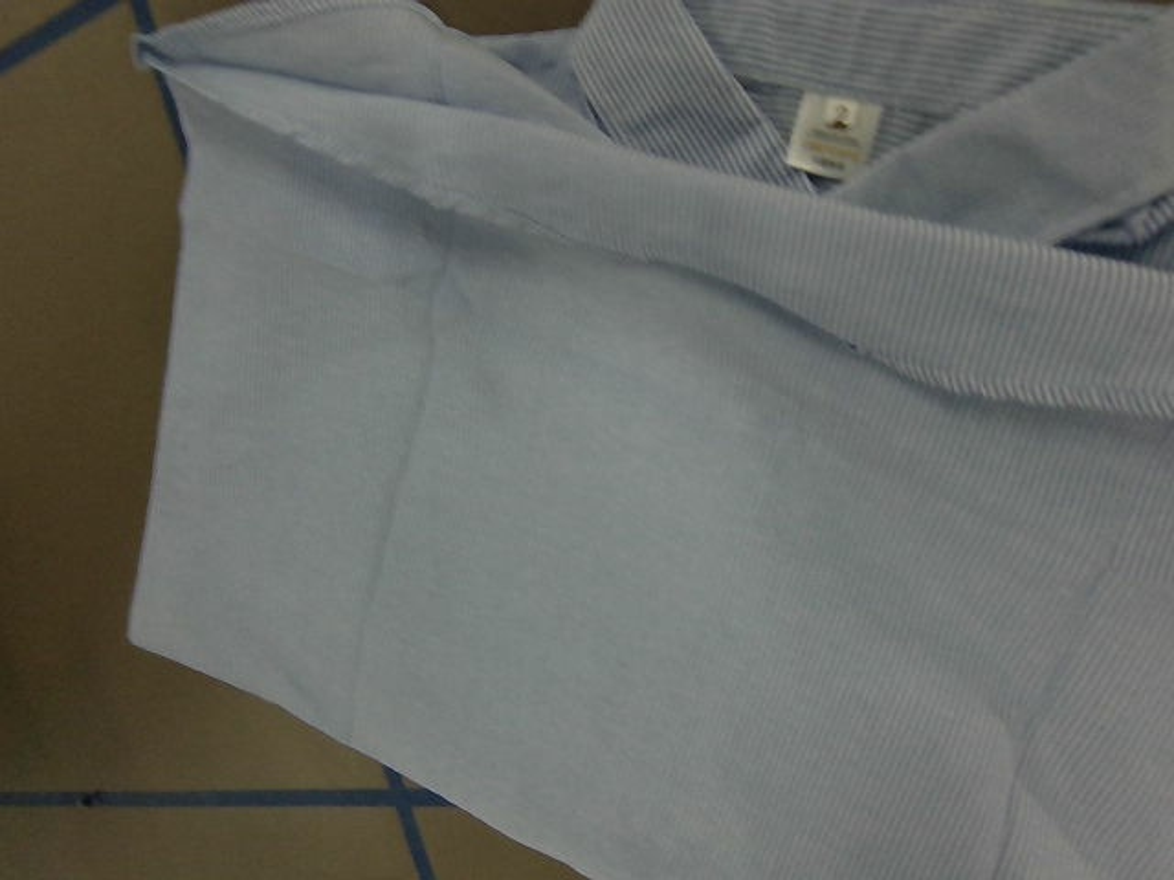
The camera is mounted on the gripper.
I'd like to know the width of the neck label. Reply in plain English.
2.3 cm
